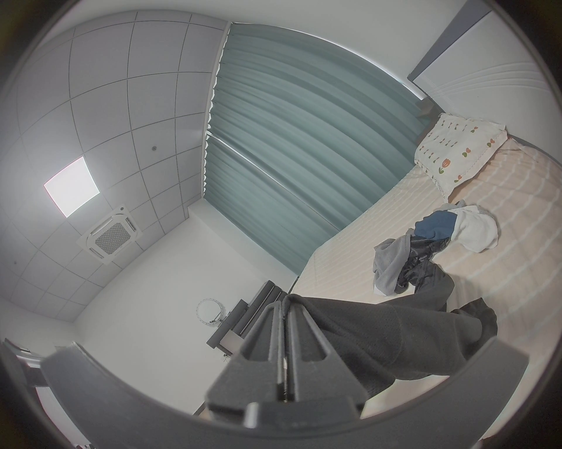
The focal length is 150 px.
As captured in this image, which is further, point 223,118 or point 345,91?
point 223,118

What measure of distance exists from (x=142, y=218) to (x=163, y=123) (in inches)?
64.54

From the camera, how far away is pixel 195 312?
2.44m

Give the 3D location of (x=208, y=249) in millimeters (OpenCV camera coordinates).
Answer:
(-1589, 541, 3141)

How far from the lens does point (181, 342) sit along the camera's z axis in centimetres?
207.4

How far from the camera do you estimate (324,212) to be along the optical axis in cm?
195.4

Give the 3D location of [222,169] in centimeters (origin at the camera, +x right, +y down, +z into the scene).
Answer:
(-101.8, -96.9, 246.8)

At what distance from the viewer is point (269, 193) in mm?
2252

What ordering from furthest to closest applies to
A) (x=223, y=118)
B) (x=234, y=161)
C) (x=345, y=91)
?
1. (x=234, y=161)
2. (x=223, y=118)
3. (x=345, y=91)

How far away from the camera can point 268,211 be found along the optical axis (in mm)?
2494

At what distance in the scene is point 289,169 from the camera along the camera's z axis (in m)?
1.85

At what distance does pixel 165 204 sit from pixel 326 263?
2880 millimetres

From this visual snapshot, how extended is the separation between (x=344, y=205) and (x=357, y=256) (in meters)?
0.96

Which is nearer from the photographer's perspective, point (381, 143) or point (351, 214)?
point (381, 143)

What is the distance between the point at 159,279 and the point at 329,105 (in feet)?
12.88

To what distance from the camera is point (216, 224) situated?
316.0 centimetres

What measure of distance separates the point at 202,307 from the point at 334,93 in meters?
3.77

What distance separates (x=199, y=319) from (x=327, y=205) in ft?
9.97

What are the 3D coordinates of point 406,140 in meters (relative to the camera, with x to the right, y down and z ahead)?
(1.147, -0.769, 1.020)

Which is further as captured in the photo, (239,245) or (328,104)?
(239,245)

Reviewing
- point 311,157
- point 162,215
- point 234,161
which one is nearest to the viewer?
point 311,157

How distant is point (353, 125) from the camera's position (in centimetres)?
120.4

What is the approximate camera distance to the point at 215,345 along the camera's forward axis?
6.352 feet
